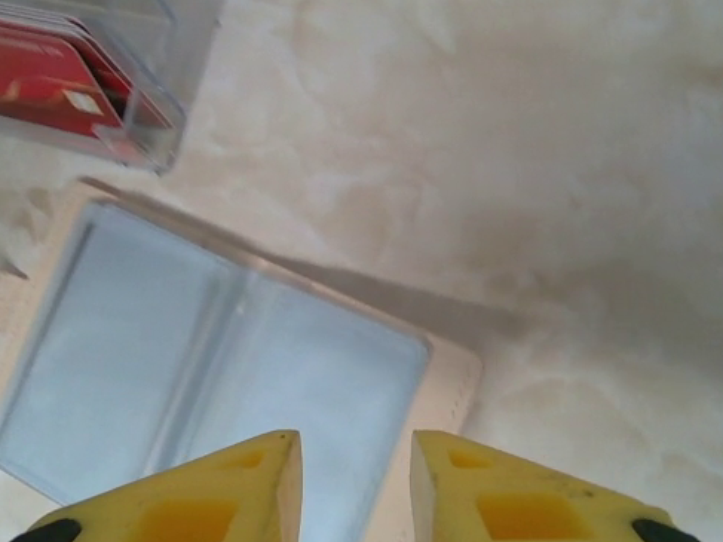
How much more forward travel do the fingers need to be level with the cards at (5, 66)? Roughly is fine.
In the gripper's forward direction, the gap from the tips to the cards at (5, 66) measures 12 cm.

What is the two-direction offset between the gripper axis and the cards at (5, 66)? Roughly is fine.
The in-plane displacement from the gripper axis to the cards at (5, 66) amounts to 11 cm to the left and 4 cm up.

